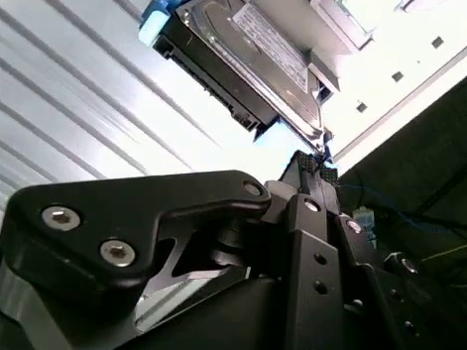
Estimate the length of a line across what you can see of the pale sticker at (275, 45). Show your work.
Actual span ≈ 6.0 cm
Opposite edges: (239, 10), (306, 76)
Apparent span = √((306 − 239)² + (76 − 10)²) = 94 px
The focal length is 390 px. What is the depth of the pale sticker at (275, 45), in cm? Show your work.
Depth = focal length × actual span ÷ apparent span = 390 × 6.0 ÷ 94 = 24.9 cm
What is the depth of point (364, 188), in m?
1.320
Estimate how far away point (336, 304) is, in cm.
8.2
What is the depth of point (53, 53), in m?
0.335
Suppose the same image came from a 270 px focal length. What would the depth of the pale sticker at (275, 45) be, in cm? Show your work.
Depth = focal length × actual span ÷ apparent span = 270 × 6.0 ÷ 94 = 17.2 cm
